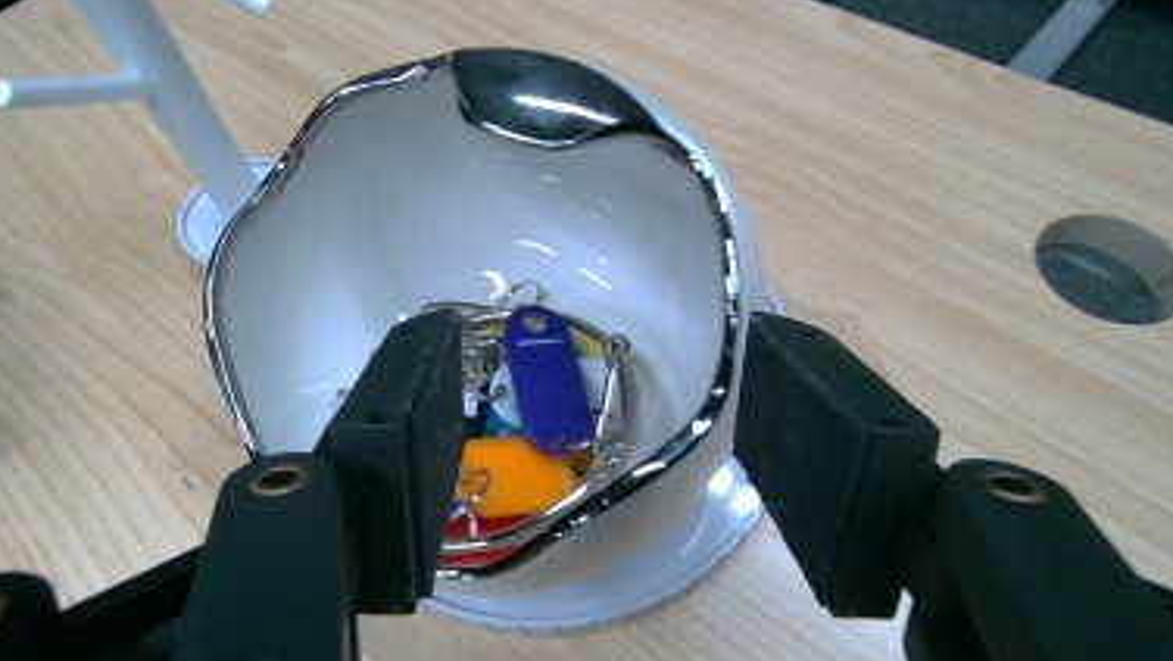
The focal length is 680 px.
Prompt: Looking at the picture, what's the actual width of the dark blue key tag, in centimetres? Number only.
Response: 2

